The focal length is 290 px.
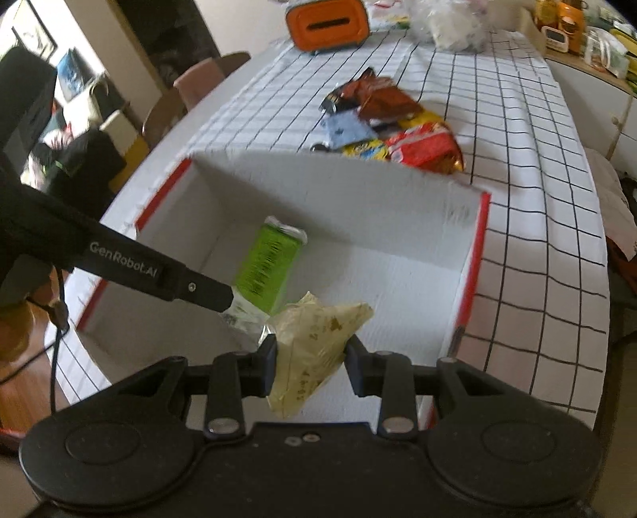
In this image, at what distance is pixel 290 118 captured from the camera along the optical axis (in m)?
0.45

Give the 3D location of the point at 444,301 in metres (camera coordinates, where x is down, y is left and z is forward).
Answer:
(0.027, -0.115, 0.240)

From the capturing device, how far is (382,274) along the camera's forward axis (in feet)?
0.88

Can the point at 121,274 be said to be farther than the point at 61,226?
Yes

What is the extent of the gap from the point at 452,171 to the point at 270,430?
329 millimetres

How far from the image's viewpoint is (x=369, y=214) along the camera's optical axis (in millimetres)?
240

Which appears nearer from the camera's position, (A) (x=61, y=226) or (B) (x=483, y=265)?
(A) (x=61, y=226)

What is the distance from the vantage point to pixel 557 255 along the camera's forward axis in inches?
8.83

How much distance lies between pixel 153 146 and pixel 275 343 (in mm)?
779

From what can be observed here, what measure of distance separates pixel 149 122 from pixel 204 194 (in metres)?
0.56

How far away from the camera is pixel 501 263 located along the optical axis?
0.790 feet

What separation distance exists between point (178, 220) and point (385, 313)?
0.735 ft

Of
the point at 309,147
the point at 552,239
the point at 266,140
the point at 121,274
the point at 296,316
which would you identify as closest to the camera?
the point at 121,274

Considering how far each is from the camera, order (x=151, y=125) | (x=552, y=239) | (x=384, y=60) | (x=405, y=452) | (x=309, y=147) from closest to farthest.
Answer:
(x=405, y=452), (x=552, y=239), (x=309, y=147), (x=384, y=60), (x=151, y=125)

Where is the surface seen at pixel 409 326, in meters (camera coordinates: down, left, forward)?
(0.048, -0.082, 0.240)

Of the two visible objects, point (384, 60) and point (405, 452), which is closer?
point (405, 452)

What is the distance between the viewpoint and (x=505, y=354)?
7.97 inches

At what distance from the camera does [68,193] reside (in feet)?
4.08

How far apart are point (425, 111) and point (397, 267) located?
0.23 metres

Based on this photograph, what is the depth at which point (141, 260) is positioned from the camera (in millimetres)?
109

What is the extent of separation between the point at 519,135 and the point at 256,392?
1.463ft

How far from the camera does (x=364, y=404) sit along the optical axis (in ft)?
0.72

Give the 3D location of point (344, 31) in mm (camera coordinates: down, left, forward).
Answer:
(-559, -75, 523)
